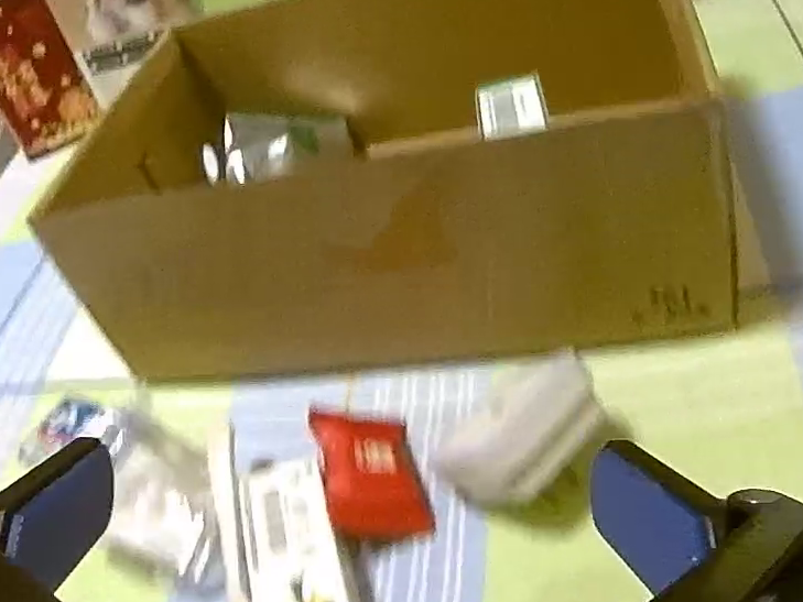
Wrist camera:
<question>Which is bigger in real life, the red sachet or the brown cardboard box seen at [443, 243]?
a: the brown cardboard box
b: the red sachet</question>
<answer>a</answer>
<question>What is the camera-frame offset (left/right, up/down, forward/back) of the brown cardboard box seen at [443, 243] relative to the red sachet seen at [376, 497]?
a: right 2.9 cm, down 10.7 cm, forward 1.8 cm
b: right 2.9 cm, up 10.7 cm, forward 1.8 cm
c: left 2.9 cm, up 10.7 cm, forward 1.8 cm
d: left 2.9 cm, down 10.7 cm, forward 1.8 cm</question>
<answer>b</answer>
